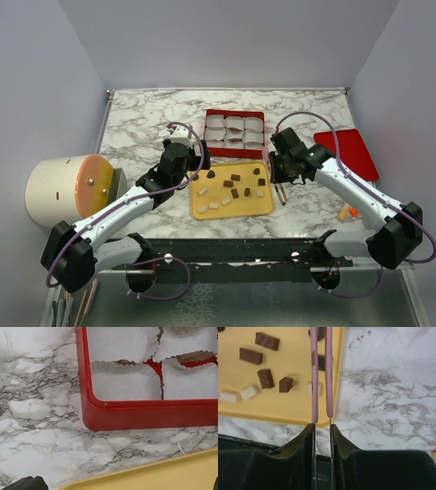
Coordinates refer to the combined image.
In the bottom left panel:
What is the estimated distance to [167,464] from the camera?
1.059 ft

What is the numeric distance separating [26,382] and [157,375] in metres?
0.138

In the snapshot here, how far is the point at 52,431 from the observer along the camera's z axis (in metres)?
0.327

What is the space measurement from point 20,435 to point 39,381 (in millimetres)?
62

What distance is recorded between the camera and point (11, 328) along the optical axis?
36.7 centimetres

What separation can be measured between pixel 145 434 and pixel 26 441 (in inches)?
4.70

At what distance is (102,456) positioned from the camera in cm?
32.3

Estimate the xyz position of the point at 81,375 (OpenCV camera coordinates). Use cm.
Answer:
(-2.6, -3.1, 32.3)

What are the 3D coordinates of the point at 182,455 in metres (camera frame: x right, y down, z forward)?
(0.078, 0.050, 0.336)

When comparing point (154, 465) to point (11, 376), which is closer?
point (154, 465)

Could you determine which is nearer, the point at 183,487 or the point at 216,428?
the point at 183,487

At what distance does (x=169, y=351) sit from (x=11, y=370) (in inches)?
6.92

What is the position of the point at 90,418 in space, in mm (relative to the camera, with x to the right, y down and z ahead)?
(-17, 10, 308)

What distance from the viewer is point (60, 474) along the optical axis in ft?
1.018

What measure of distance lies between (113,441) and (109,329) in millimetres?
130

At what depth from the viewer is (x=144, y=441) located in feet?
1.104

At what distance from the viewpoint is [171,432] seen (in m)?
0.345

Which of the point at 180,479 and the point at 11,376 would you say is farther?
the point at 11,376

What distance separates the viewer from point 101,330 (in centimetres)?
37.5

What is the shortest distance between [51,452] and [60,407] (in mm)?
48

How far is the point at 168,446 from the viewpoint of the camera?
338 mm
